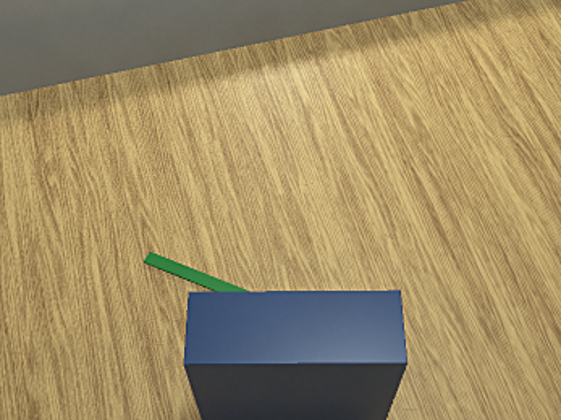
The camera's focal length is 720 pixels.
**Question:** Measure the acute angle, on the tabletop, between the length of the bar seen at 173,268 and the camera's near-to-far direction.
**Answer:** 65 deg

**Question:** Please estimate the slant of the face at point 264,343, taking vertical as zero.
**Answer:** 90 deg

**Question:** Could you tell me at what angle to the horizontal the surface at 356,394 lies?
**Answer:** 90 deg

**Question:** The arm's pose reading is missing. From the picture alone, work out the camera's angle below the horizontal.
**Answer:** 56 deg

